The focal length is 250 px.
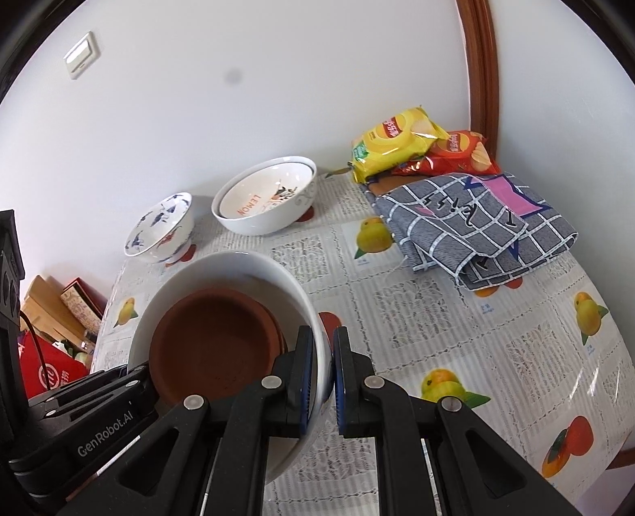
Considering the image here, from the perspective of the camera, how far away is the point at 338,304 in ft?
0.972

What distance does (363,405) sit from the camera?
0.068m

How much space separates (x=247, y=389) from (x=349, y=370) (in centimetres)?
3.6

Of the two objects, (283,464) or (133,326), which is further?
(133,326)

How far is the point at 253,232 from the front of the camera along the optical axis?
387 millimetres

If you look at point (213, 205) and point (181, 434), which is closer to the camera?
point (181, 434)

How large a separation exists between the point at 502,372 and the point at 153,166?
0.686 meters

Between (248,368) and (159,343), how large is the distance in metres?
0.051

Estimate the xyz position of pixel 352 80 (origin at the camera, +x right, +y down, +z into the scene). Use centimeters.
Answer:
(6.6, -35.3, 40.4)

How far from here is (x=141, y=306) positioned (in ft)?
1.268

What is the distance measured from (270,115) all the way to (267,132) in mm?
36

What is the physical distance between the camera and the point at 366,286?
30.2 cm

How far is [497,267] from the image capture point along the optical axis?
0.246 metres

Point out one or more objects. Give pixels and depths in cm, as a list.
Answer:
- large white bowl (235, 265): 13.4 cm
- blue-patterned bowl (161, 228): 48.9 cm
- checked cloth (475, 225): 28.6 cm

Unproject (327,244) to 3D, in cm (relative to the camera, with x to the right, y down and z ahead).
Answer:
(1.5, -1.9, 36.7)

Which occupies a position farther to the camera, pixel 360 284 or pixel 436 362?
pixel 360 284

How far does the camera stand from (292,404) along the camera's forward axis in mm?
68

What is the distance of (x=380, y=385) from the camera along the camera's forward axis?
0.073 meters
